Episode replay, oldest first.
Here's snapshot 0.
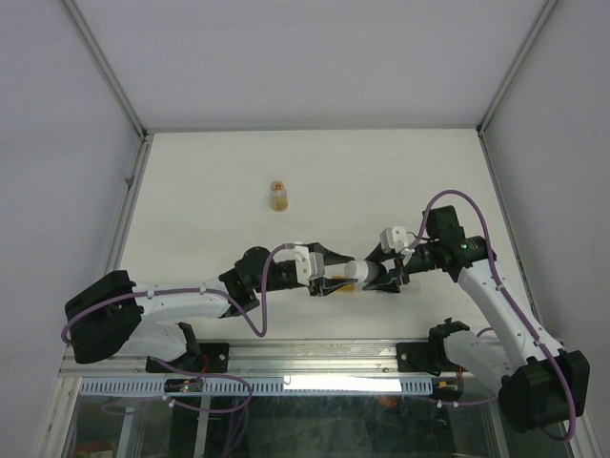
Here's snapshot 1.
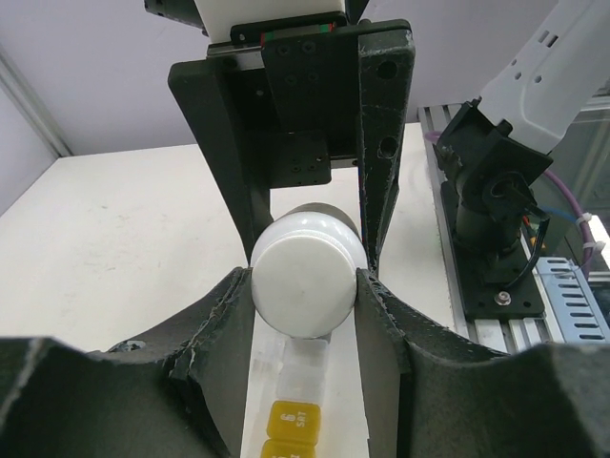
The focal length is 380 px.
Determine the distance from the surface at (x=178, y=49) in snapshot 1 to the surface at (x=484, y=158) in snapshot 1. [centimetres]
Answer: 52.9 cm
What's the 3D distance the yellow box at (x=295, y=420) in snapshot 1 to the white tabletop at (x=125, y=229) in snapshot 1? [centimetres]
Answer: 38.5 cm
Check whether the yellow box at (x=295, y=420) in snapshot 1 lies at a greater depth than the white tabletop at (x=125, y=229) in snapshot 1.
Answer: No
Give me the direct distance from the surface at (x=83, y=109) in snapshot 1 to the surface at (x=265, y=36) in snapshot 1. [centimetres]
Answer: 70.9 cm
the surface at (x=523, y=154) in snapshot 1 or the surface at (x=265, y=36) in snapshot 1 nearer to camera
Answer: The surface at (x=265, y=36) in snapshot 1
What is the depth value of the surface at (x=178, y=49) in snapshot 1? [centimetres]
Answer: 60.9 cm
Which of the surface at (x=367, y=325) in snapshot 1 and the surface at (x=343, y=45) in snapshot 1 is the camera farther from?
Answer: The surface at (x=343, y=45) in snapshot 1
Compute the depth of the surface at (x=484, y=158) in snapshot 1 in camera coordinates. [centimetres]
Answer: 29.9 cm
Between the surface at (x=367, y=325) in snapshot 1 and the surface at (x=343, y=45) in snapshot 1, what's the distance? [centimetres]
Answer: 10.9 cm
